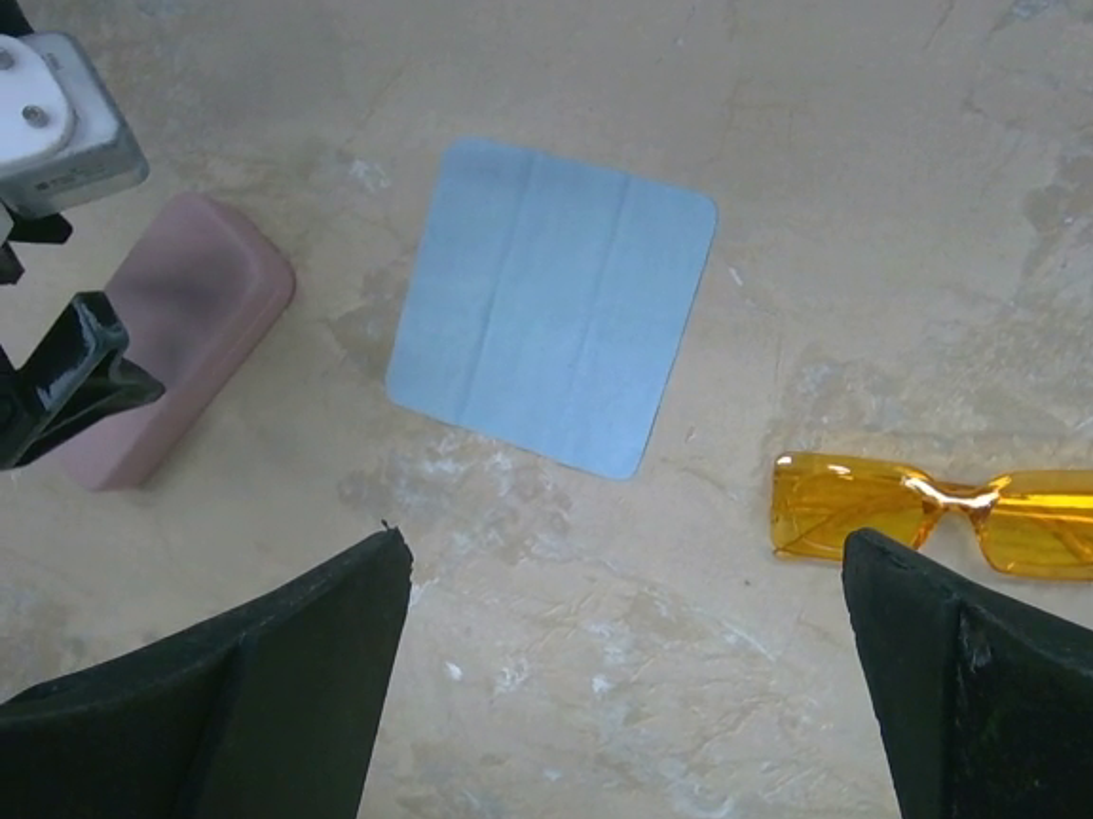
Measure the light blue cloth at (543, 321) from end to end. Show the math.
Physical size ~ 13.5 cm
Opposite edges: (510, 442), (586, 166)
Size in the image = sqrt((586 - 510)**2 + (442 - 166)**2) = 286 px
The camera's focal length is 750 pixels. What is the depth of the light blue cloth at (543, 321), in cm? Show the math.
Distance = focal length * physical size / size in the image = 750 * 13.5 / 286 = 35.4 cm
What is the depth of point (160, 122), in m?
0.398
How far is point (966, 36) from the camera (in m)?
0.307
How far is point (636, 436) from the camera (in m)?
0.349
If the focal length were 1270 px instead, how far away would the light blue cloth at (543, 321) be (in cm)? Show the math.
Distance = focal length * physical size / size in the image = 1270 * 13.5 / 286 = 59.9 cm
